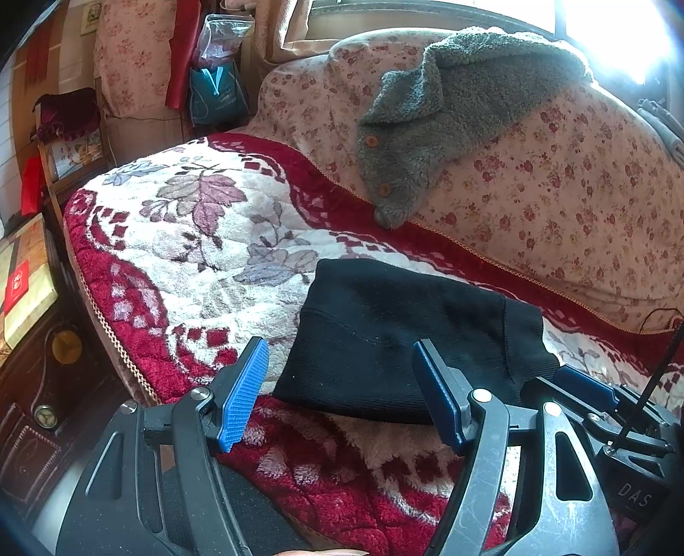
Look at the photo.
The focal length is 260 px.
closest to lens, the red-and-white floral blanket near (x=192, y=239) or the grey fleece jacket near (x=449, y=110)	the red-and-white floral blanket
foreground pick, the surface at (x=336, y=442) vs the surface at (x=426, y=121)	the surface at (x=336, y=442)
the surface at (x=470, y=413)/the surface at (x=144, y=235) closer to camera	the surface at (x=470, y=413)
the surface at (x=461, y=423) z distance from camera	0.066 m
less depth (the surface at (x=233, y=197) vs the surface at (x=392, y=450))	the surface at (x=392, y=450)
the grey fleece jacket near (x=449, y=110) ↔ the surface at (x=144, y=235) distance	0.603 m
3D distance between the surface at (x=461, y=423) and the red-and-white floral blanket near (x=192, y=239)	0.387 m
